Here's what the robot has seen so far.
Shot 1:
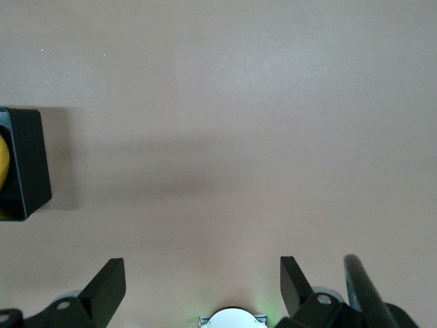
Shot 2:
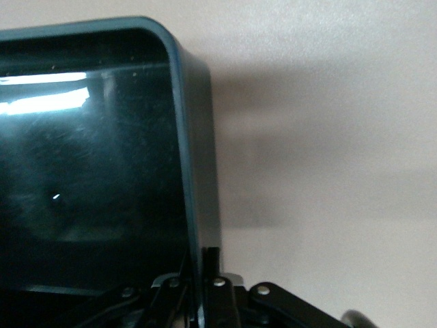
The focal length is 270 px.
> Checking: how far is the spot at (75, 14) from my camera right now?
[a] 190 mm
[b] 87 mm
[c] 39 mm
a
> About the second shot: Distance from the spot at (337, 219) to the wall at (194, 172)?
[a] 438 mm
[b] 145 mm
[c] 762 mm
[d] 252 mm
b
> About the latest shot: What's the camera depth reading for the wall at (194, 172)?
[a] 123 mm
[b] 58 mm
a
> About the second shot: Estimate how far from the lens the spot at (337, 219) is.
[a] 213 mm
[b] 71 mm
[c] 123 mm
a
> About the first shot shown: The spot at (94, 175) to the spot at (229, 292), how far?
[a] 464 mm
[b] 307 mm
a
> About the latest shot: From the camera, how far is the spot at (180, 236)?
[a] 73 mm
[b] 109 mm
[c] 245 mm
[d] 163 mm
c
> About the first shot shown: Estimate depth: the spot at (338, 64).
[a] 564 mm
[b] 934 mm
a
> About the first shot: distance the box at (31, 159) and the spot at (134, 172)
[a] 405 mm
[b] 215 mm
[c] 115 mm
b
